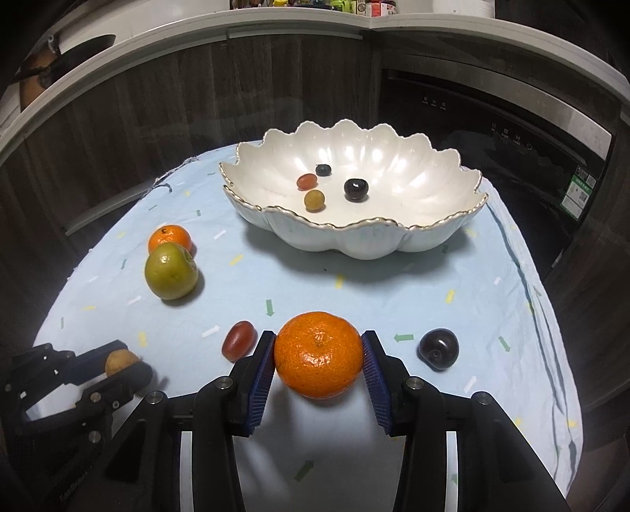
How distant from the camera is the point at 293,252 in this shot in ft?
0.738

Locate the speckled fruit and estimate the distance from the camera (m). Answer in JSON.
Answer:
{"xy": [120, 360], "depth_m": 0.108}

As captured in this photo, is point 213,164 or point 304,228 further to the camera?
point 213,164

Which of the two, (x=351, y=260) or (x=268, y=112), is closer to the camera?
(x=351, y=260)

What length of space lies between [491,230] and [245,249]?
0.289 metres

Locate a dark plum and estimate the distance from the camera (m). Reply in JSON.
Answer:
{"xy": [438, 349], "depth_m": 0.136}

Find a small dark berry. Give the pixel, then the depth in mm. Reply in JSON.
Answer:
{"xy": [323, 169], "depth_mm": 314}

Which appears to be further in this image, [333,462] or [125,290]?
[125,290]

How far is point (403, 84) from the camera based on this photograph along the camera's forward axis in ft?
1.449

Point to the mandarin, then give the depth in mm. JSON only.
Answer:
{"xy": [319, 355], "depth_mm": 100}

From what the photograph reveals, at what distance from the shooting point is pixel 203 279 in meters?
0.204

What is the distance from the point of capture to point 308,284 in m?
0.200

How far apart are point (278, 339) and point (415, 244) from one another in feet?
0.400

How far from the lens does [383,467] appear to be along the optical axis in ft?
0.334

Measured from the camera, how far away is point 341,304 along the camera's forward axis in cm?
18.5

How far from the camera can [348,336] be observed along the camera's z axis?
0.350ft

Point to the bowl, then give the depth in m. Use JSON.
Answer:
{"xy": [354, 240], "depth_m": 0.159}

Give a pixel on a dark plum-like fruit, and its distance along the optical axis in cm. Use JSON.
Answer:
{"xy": [355, 189], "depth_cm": 26.1}

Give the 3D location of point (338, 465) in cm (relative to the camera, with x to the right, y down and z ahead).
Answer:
(1.3, 10.9, 10.5)

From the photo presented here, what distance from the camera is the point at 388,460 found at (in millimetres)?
105

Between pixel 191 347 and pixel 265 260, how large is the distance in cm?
10.2

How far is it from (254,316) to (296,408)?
0.077 m

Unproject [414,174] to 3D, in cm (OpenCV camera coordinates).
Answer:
(13.4, -13.3, 29.1)
